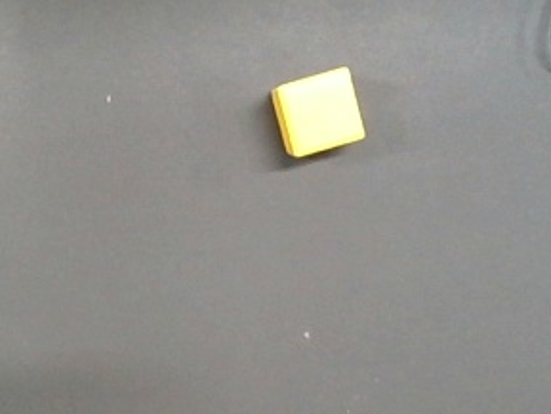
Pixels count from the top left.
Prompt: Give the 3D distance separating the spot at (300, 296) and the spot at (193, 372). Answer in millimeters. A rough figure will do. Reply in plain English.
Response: From the spot at (300, 296) to the spot at (193, 372) it is 103 mm.

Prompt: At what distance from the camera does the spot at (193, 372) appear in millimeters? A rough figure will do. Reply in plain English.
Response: Seen from the camera, the spot at (193, 372) lies at a depth of 570 mm.

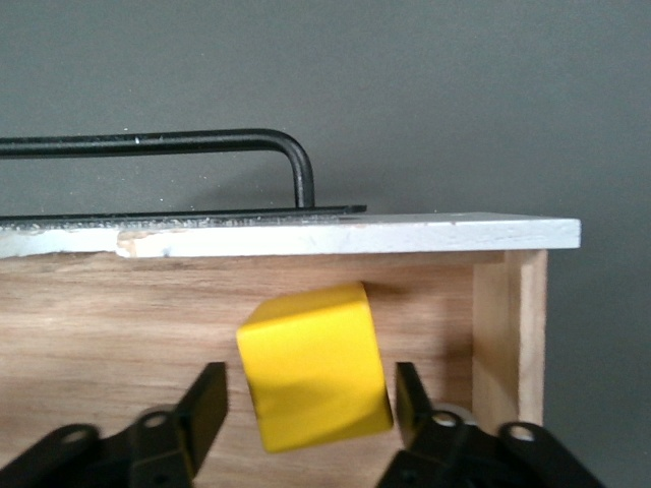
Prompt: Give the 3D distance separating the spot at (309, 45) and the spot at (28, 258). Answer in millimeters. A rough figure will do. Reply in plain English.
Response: From the spot at (309, 45) to the spot at (28, 258) it is 221 mm.

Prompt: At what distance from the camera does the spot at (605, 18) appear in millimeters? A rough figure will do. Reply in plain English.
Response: Seen from the camera, the spot at (605, 18) lies at a depth of 278 mm.

